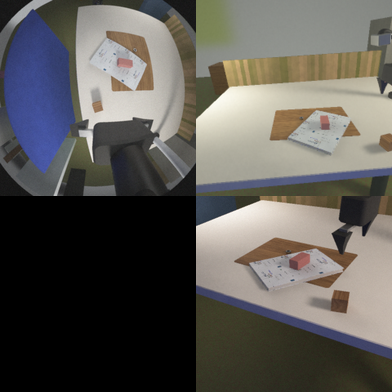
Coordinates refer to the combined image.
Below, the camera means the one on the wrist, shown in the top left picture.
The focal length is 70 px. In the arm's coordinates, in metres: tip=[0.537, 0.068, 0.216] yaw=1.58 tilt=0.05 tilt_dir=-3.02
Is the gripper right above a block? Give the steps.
Block: at (97, 107)
Where the gripper would land: (105, 106)
Offset right in the picture ≈ -0.034 m
Offset up in the picture ≈ 0.005 m
Picture right, in the arm's axes = (cos(yaw), sin(yaw)) = (cos(1.58), sin(1.58)) = (-0.009, 1.000)
Picture up, in the arm's axes = (-sin(yaw), cos(yaw)) = (-1.000, -0.009)
Move = offset right * picture right + offset up * picture up = -0.034 * (-0.009, 1.000) + 0.005 * (-1.000, -0.009) = (-0.005, -0.034) m
Goal = tip + move = (0.537, 0.068) + (-0.005, -0.034) = (0.532, 0.034) m
Distance to move = sqrt((-0.005)^2 + (-0.034)^2) = 0.034 m
Lined up (within 0.02 m)? 0.034 >= 0.02, so no
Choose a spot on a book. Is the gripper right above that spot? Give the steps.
Book: at (110, 63)
Where the gripper would land: (105, 106)
Offset right in the picture ≈ 0.019 m
Offset up in the picture ≈ 0.176 m
Picture right, in the arm's axes = (cos(yaw), sin(yaw)) = (cos(1.58), sin(1.58)) = (-0.009, 1.000)
Picture up, in the arm's axes = (-sin(yaw), cos(yaw)) = (-1.000, -0.009)
Move = offset right * picture right + offset up * picture up = 0.019 * (-0.009, 1.000) + 0.176 * (-1.000, -0.009) = (-0.176, 0.017) m
Goal = tip + move = (0.537, 0.068) + (-0.176, 0.017) = (0.361, 0.085) m
Distance to move = sqrt((-0.176)^2 + 0.017^2) = 0.177 m
Lined up (within 0.02 m)? 0.177 >= 0.02, so no
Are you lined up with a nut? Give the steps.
Nut: at (134, 49)
Where the gripper would land: (105, 106)
Offset right in the picture ≈ 0.149 m
Offset up in the picture ≈ 0.270 m
Picture right, in the arm's axes = (cos(yaw), sin(yaw)) = (cos(1.58), sin(1.58)) = (-0.009, 1.000)
Picture up, in the arm's axes = (-sin(yaw), cos(yaw)) = (-1.000, -0.009)
Move = offset right * picture right + offset up * picture up = 0.149 * (-0.009, 1.000) + 0.270 * (-1.000, -0.009) = (-0.271, 0.147) m
Goal = tip + move = (0.537, 0.068) + (-0.271, 0.147) = (0.266, 0.215) m
Distance to move = sqrt((-0.271)^2 + 0.147^2) = 0.308 m
Lined up (within 0.02 m)? 0.308 >= 0.02, so no
